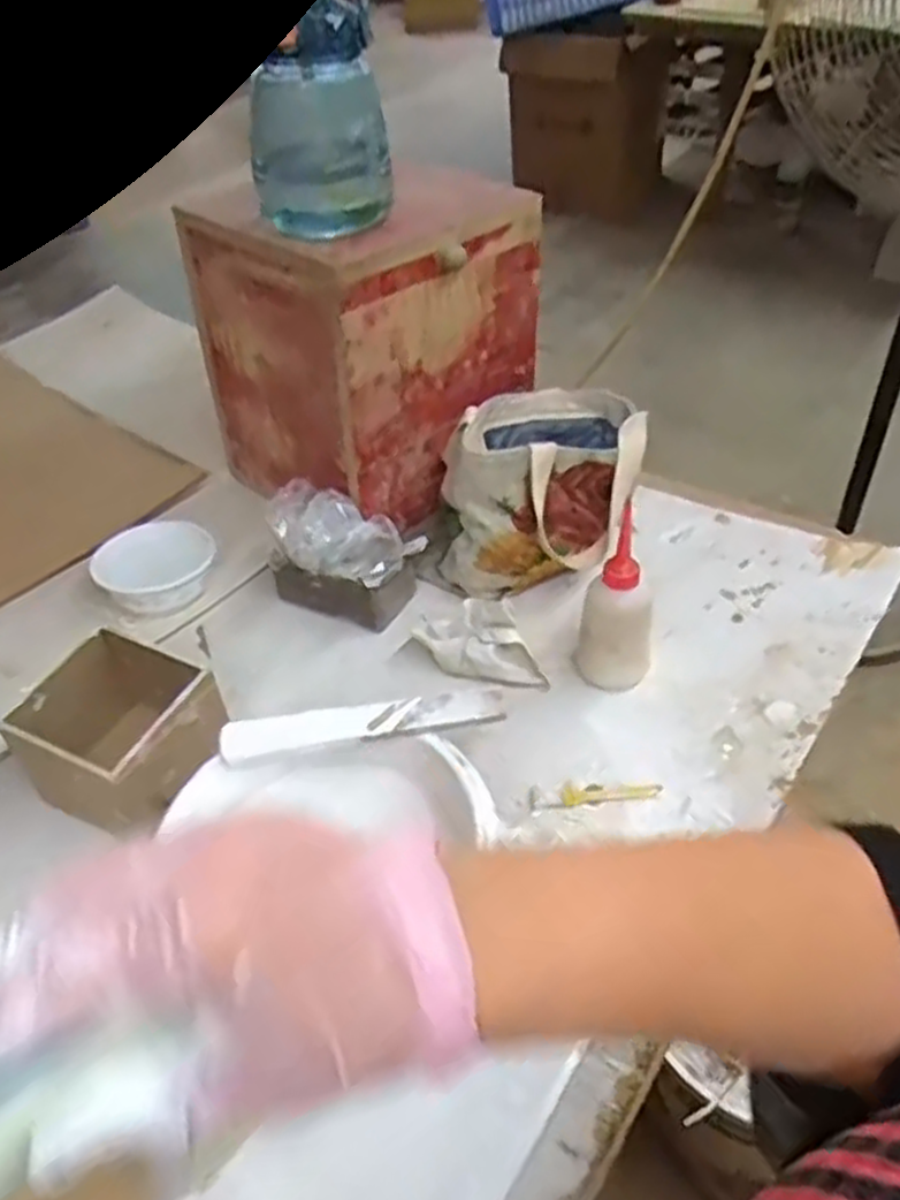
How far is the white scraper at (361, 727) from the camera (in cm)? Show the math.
Endpoints: (219, 746), (499, 700)
Physical size ≈ 20.3 cm
Apparent size = sqrt((499 - 219)^2 + (746 - 700)^2) = 284 px
Focal length ≈ 900 px
Depth = focal length * physical size / apparent size = 900 * 20.3 / 284 = 64.3 cm
